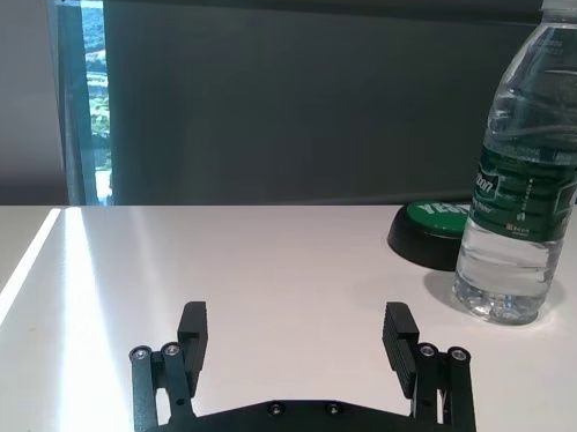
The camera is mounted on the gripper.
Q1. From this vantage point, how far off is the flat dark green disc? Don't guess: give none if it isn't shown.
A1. 37.9 cm

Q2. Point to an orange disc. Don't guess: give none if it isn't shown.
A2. none

